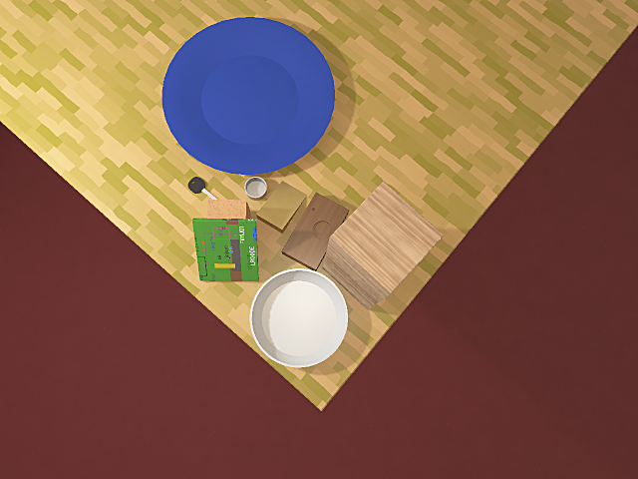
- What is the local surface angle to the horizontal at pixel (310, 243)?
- about 0 degrees
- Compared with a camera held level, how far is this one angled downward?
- about 77 degrees
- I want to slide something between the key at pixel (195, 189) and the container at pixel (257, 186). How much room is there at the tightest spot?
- about 42 mm
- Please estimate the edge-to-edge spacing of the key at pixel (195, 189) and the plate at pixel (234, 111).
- about 26 mm
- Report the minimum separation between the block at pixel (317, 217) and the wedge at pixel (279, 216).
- about 12 mm
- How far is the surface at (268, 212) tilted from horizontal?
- about 20 degrees
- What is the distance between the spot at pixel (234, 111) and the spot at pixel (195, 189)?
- about 139 mm
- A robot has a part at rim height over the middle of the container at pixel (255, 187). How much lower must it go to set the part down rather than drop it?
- about 14 mm
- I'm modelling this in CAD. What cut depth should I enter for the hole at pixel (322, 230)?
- about 3 mm
